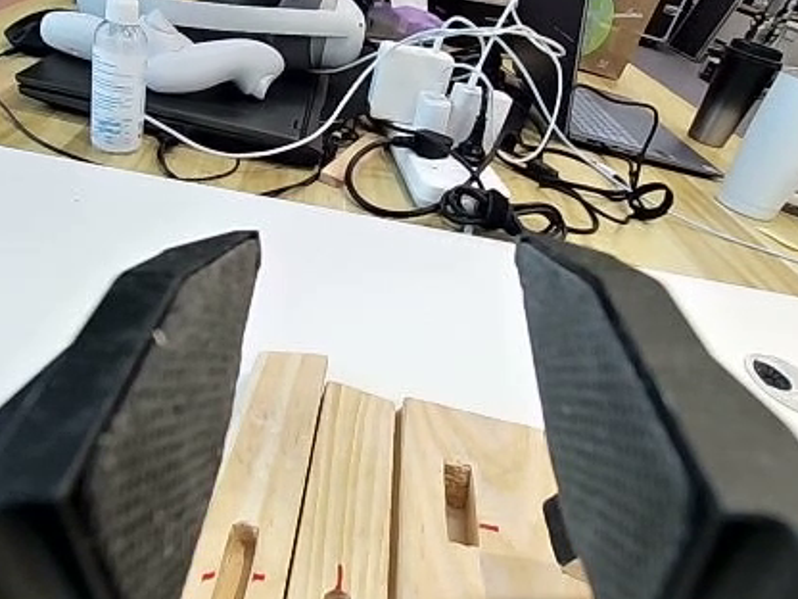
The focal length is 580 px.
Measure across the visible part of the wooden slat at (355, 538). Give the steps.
Physical span ≈ 3.3 cm
Edges: (301, 530), (388, 544)
Span in pixels = √((388 − 301)² + (544 − 530)²) = 88 px
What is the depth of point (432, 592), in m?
0.20
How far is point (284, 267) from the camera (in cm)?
37.9
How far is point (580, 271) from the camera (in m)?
0.08
